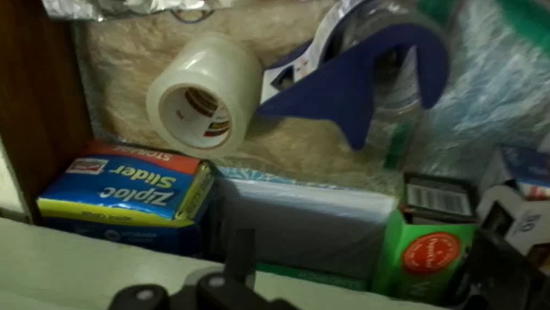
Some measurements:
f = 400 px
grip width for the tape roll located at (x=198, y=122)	5 centimeters
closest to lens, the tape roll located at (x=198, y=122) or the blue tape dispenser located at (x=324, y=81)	The blue tape dispenser
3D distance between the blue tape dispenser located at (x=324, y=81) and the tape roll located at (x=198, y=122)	10 centimeters
